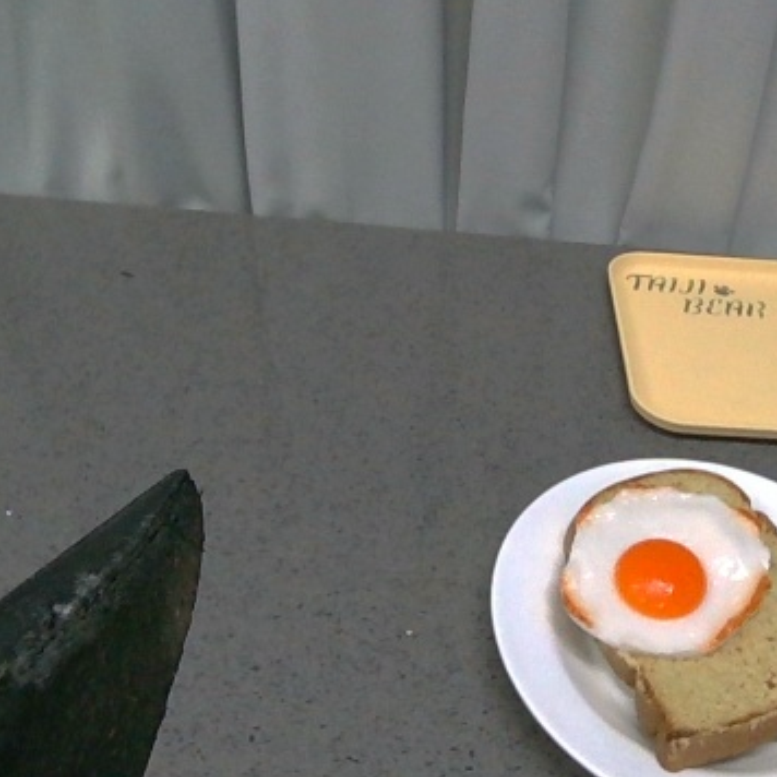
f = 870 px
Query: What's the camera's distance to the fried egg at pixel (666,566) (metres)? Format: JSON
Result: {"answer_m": 0.381}
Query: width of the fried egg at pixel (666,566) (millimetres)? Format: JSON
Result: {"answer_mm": 87}
